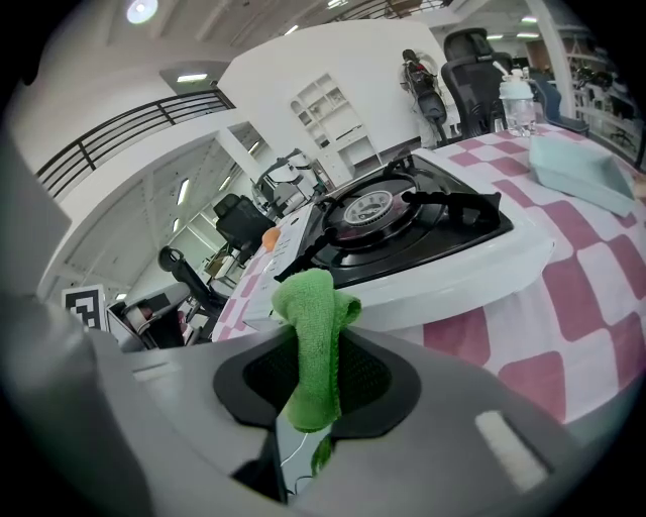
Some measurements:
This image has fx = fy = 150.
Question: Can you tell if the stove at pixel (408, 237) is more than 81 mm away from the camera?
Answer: yes

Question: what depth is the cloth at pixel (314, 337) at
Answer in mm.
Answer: 77 mm

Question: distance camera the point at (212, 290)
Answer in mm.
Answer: 1080 mm

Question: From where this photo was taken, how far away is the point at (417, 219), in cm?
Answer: 12.7 cm

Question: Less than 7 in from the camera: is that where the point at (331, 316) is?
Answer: yes

